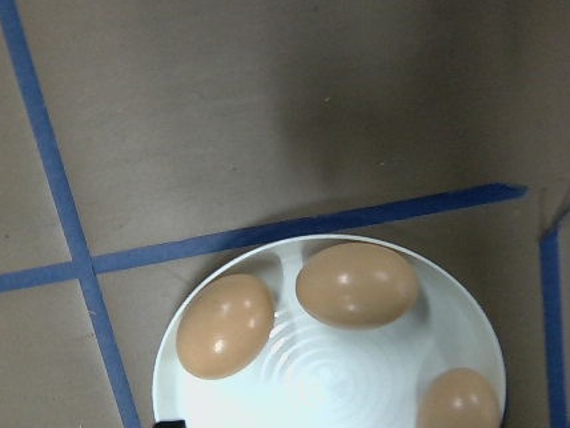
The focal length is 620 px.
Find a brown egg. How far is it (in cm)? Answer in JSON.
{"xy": [224, 328], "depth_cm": 28.9}
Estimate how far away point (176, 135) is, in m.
0.298
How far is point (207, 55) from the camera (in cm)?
28.7
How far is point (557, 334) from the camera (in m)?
0.327
